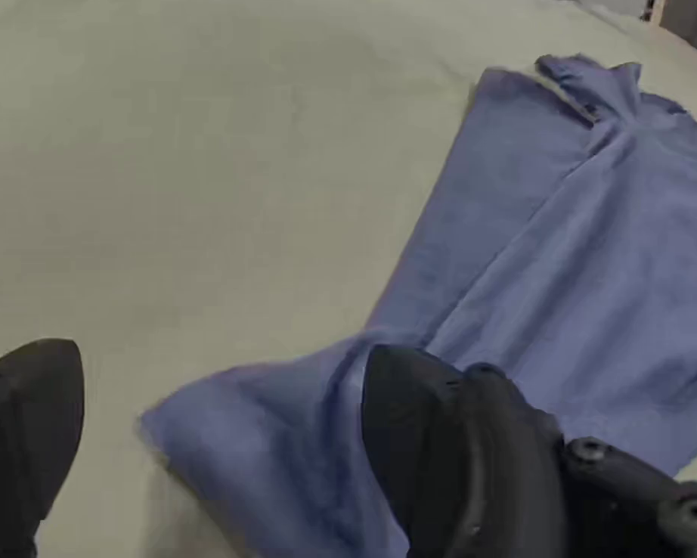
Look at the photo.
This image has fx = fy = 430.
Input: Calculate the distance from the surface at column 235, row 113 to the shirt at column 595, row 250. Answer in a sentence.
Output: distance from the surface at column 235, row 113 to the shirt at column 595, row 250 is roughly 24.7 cm
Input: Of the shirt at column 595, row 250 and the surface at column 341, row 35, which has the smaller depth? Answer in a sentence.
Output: Between the shirt at column 595, row 250 and the surface at column 341, row 35, the one more in the foreground is the shirt at column 595, row 250.
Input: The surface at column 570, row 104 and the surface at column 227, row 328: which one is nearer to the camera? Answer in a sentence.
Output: Looking at the surface at column 570, row 104 and the surface at column 227, row 328, the camera sits closer to the surface at column 227, row 328.
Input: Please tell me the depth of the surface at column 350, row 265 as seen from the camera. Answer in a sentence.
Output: The distance between the lens and the surface at column 350, row 265 is 20.3 cm.
